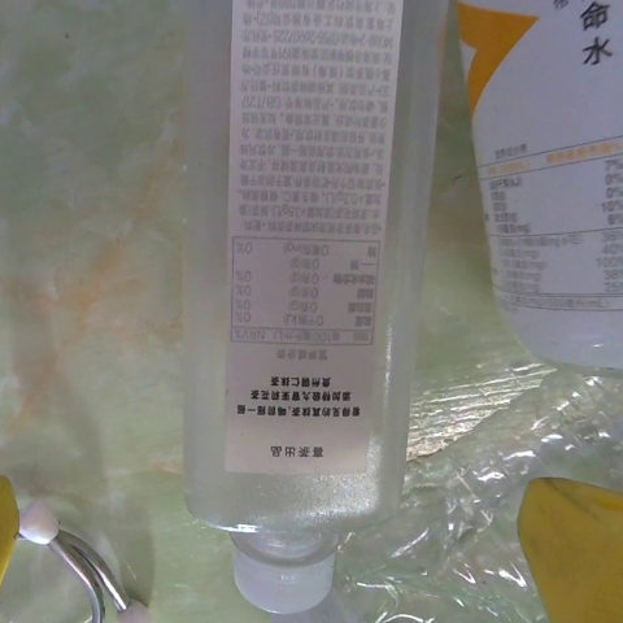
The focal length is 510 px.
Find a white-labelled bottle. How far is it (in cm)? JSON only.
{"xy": [310, 117], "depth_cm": 10.1}
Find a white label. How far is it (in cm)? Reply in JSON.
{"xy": [314, 61], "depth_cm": 9.9}
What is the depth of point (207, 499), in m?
0.122
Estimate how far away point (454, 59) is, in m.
0.154
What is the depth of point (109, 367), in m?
0.169
